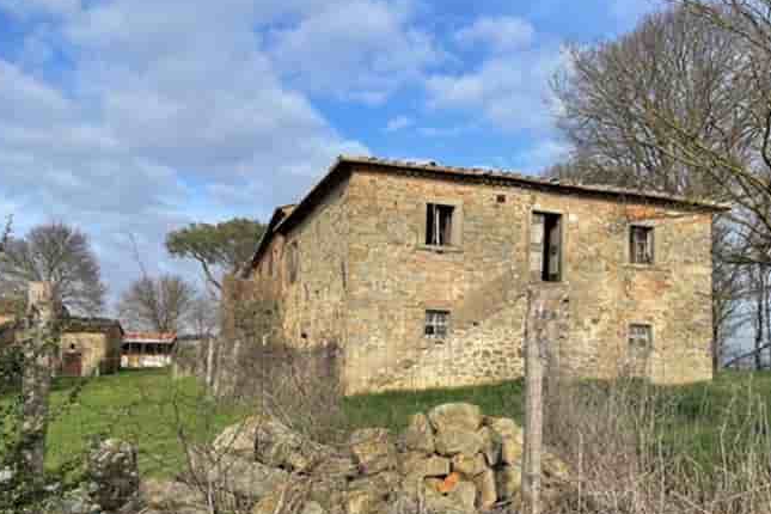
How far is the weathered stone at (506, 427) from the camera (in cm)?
597.3
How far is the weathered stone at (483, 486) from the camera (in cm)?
544.9
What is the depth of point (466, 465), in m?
5.684
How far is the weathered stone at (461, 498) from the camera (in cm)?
526.2
